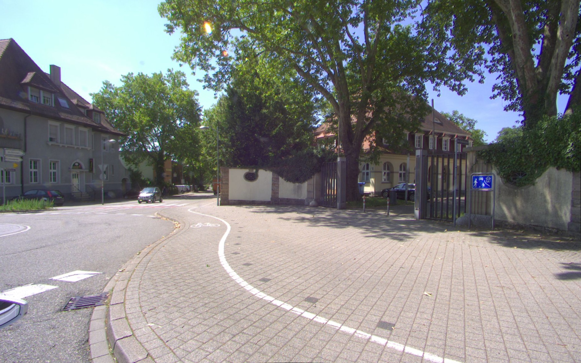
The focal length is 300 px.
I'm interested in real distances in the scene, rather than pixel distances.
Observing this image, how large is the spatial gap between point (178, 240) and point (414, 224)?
8.89m

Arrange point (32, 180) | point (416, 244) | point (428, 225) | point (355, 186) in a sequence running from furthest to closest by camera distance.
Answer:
point (32, 180)
point (355, 186)
point (428, 225)
point (416, 244)

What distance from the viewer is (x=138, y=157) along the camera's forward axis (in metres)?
45.2

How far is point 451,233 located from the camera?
9.42 metres

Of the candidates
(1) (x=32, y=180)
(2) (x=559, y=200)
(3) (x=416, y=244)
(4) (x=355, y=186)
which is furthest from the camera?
(1) (x=32, y=180)

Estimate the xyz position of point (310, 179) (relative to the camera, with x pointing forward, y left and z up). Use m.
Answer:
(19.80, -1.30, 0.48)

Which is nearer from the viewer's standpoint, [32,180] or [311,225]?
[311,225]

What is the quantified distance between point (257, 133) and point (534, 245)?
1827cm

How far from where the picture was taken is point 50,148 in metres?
29.7

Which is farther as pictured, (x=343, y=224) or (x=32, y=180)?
(x=32, y=180)

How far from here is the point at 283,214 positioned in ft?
50.1

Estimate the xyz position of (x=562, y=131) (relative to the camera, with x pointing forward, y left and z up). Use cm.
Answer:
(831, -761, 150)

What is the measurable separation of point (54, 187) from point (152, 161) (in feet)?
76.4

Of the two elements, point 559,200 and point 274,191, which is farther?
point 274,191

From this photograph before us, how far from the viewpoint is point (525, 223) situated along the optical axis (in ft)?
31.5

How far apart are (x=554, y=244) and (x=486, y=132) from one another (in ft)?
165

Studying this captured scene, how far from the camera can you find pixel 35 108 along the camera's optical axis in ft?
90.8

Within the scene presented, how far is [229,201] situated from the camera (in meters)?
22.4

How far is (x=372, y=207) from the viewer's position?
19483 millimetres

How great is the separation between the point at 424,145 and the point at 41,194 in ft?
121

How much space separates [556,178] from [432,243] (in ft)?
15.5

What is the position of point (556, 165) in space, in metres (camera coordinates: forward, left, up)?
(8.70, -7.77, 0.60)

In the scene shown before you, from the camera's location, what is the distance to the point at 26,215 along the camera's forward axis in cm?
1567
